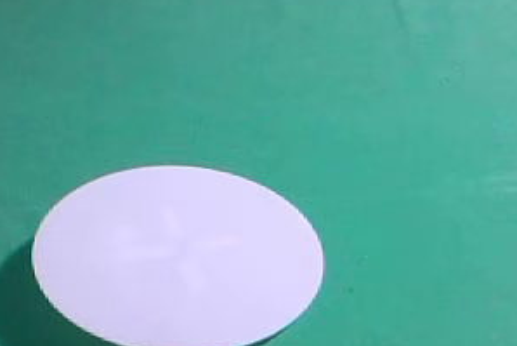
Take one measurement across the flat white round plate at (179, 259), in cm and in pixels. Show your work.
Real size ~ 11.6 cm
Opposite edges: (32, 259), (325, 259)
Size in the image = 325 - 32 = 293 px
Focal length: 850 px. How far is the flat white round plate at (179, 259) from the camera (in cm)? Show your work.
Depth = focal length * real size / size in the image = 850 * 11.6 / 293 = 33.7 cm
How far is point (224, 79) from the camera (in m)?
0.48
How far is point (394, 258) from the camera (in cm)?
35.1
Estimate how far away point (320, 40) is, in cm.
51.5
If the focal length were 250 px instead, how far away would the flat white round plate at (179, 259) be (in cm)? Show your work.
Depth = focal length * real size / size in the image = 250 * 11.6 / 293 = 9.9 cm
